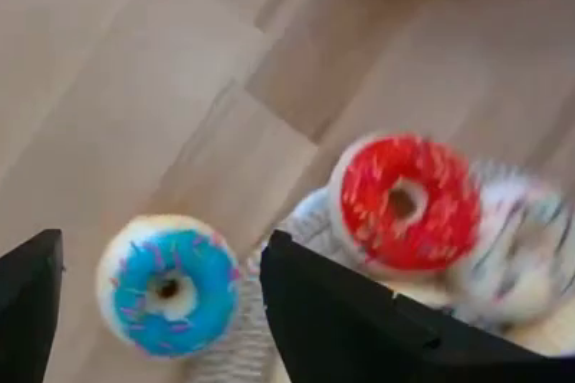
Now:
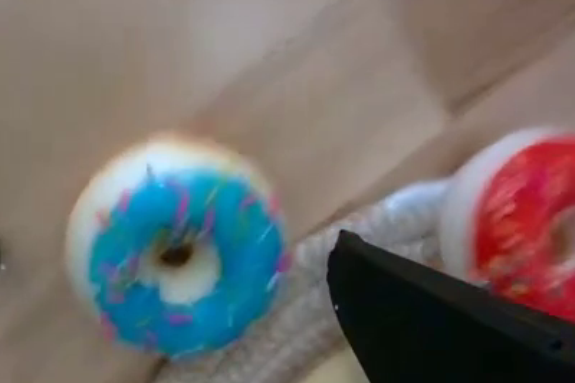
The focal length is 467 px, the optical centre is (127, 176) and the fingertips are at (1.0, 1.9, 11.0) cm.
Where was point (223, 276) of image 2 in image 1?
[200, 294]
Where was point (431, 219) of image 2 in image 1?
[325, 215]
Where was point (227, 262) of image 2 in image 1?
[199, 284]
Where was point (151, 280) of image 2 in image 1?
[156, 310]
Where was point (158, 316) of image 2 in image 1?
[168, 331]
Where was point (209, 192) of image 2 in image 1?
[171, 245]
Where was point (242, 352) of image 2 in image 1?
[235, 342]
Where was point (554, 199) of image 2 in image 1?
[379, 180]
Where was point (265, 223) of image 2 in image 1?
[213, 253]
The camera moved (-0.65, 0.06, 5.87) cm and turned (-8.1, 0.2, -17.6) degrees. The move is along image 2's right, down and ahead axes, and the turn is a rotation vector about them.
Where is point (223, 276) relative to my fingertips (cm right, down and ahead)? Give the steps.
Same point in image 1: (200, 294)
Lens distortion: small
Corrected for the turn = (200, 294) rotated by (8.1, -0.2, 17.6) degrees = (168, 242)
Parallax in x = 168 - 223 = -55 px
Pixels from centre = 168 - 127 = 41 px
Depth = (focal length * move right - pixels from centre * move ahead) / parallax = (467 * (-0.65) - 41 * 5.87) / (-55) = (-303.55 - 240.67) / (-55) = -544.22 / (-55) = 9.9 cm
Right of the camera = (x - centre x) * depth / focal length = (223 - 127) * 9.9 / 467 = 2.0 cm
Down from the camera = (y - centre y) * depth / focal length = (276 - 176) * 9.9 / 467 = 2.1 cm
From the fingertips = (right, down, depth) - fingertips = (2.0, 2.1, 9.9) - (1.0, 1.9, 11.0) = (1.0, 0.2, -1.1) cm
Between the fingers? yes
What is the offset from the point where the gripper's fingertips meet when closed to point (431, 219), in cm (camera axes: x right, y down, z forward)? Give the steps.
Same point in image 1: (325, 215)
Lens distortion: small
Corrected for the turn = (325, 215) rotated by (8.1, -0.2, 17.6) degrees = (310, 207)
Parallax in x = 310 - 431 = -121 px
Pixels from centre = 310 - 127 = 183 px
Depth = (focal length * move right - pixels from centre * move ahead) / parallax = (467 * (-0.65) - 183 * 5.87) / (-121) = (-303.55 - 1074.21) / (-121) = -1377.76 / (-121) = 11.4 cm
Right of the camera ~ 7.6 cm
Down from the camera ~ 1.1 cm
From the fingertips = (right, down, depth) - fingertips = (7.6, 1.1, 11.4) - (1.0, 1.9, 11.0) = (6.6, -0.8, 0.4) cm
Between the fingers? no
